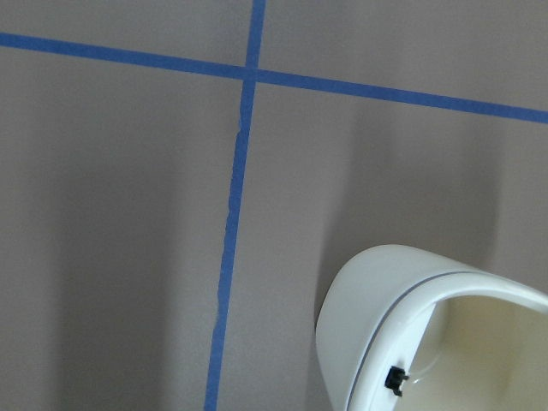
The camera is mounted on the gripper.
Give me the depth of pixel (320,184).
323 mm
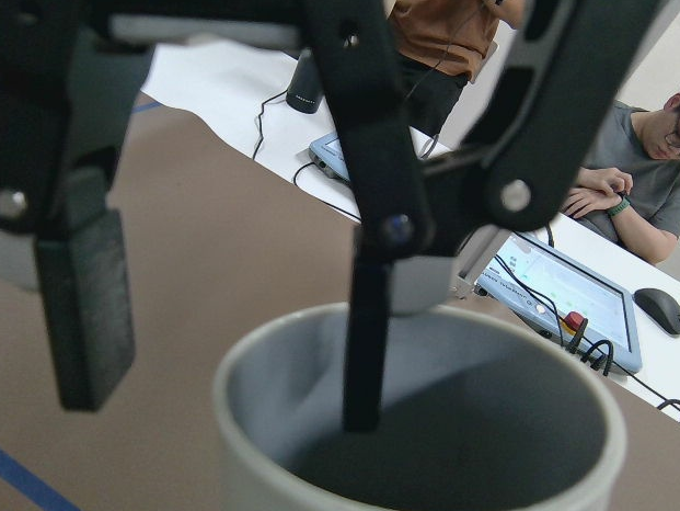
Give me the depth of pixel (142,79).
101 mm
